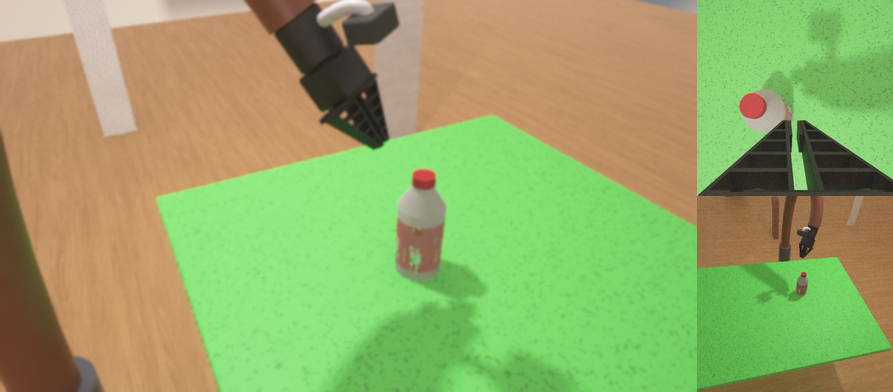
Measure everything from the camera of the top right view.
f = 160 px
* **the bottle seen at (764, 110) horizontal side vs hand:** left
* **jaw tips to the bottle seen at (764, 110) forward along the tool axis:** 7 centimetres
